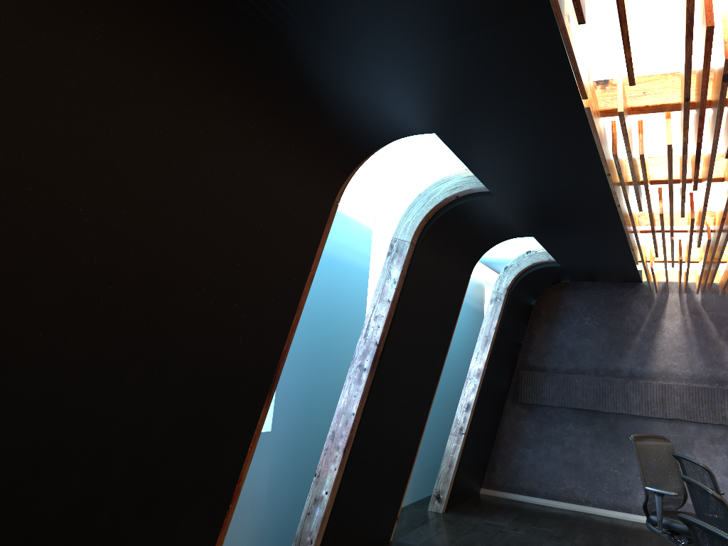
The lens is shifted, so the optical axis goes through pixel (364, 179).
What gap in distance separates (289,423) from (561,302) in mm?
5140

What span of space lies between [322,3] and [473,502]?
784 centimetres

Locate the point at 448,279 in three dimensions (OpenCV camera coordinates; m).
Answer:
(0.81, 0.95, 5.96)

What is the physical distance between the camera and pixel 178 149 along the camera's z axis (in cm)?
273

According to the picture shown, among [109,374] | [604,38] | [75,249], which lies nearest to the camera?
[75,249]

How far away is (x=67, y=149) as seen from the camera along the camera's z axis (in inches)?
89.8

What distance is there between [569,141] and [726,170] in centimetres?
118

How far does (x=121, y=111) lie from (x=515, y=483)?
329 inches

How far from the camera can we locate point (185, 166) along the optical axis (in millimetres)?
2790

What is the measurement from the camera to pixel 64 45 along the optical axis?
218 centimetres

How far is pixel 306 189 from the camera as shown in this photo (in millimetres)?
3630

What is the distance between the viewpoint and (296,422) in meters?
5.60

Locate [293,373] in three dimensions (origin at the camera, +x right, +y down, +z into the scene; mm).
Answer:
(-629, 1744, 5603)

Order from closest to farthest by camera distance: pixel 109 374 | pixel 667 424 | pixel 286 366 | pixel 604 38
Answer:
1. pixel 109 374
2. pixel 604 38
3. pixel 286 366
4. pixel 667 424

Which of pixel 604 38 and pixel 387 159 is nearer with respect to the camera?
pixel 604 38

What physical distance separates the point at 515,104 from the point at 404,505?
20.5 feet

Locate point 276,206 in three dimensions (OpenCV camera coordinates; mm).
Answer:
(-481, 148, 3416)

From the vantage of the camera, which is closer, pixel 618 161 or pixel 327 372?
pixel 618 161

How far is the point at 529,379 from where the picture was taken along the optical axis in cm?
906

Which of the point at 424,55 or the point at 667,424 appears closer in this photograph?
the point at 424,55

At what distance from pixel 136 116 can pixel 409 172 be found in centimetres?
408

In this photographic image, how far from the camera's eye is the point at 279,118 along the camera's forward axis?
3182mm

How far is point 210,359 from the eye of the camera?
3.21 m
